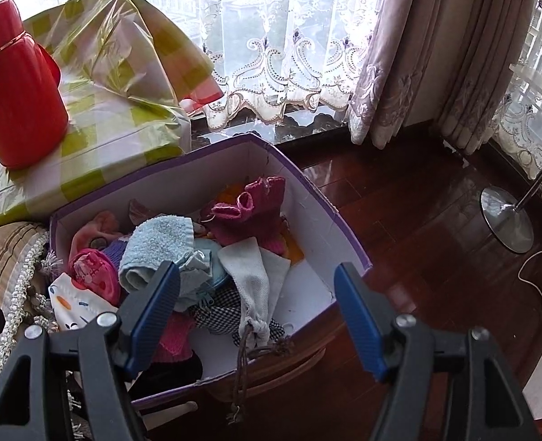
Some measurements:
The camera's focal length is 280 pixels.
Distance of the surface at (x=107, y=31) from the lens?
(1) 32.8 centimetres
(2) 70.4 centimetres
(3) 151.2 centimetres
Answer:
1
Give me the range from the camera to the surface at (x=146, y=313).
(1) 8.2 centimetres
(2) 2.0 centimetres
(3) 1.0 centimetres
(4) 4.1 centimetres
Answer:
1
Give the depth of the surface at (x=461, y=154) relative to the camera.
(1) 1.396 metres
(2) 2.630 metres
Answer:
1
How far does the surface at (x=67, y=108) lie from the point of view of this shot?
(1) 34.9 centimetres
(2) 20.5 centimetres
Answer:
1
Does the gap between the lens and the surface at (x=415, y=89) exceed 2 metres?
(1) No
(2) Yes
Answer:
1
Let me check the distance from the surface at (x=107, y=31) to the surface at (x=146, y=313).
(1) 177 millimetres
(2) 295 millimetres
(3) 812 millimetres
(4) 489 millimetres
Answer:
4
